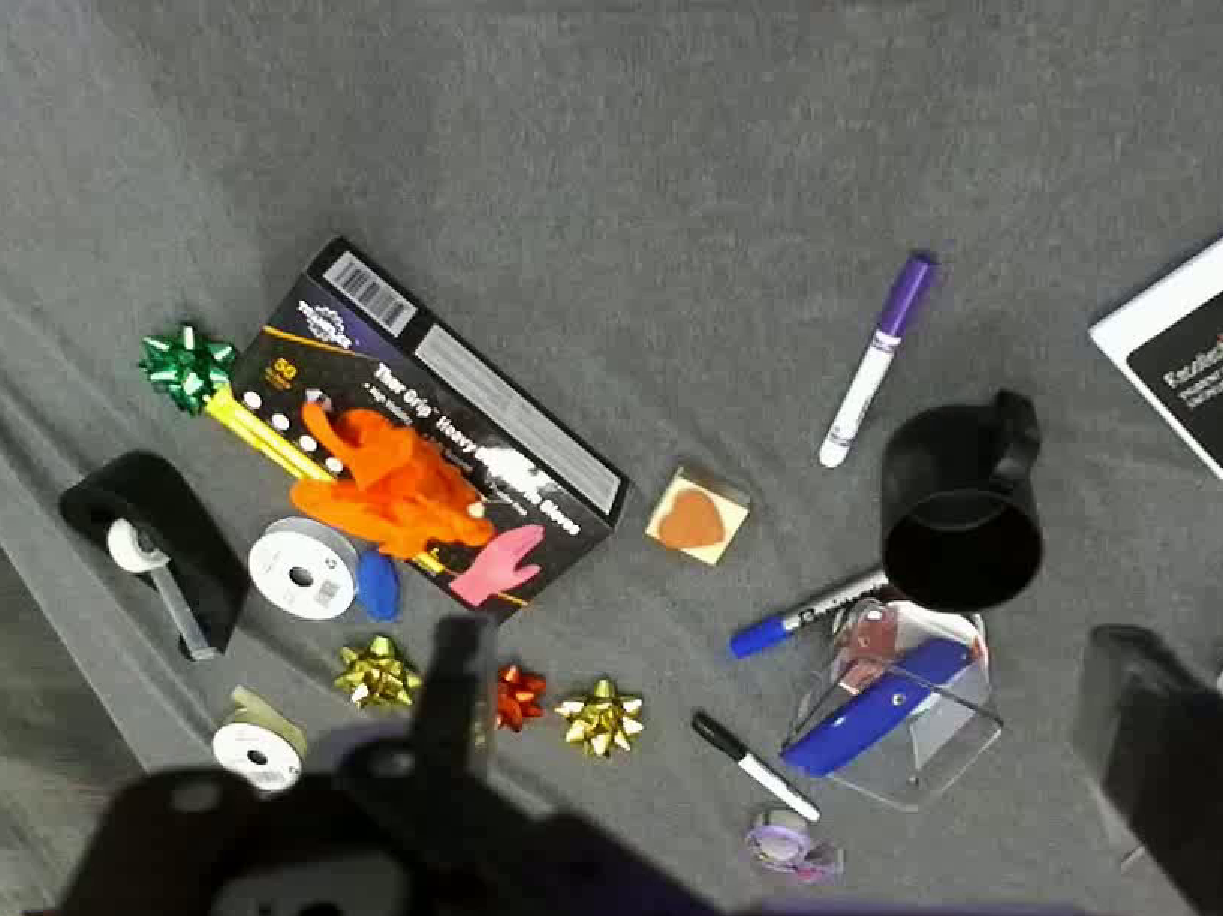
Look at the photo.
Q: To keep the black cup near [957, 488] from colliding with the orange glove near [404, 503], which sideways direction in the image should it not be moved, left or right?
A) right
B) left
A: B)
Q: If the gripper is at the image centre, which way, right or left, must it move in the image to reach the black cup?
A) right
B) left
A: A)
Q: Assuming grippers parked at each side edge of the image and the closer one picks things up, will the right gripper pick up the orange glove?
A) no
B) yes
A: A)
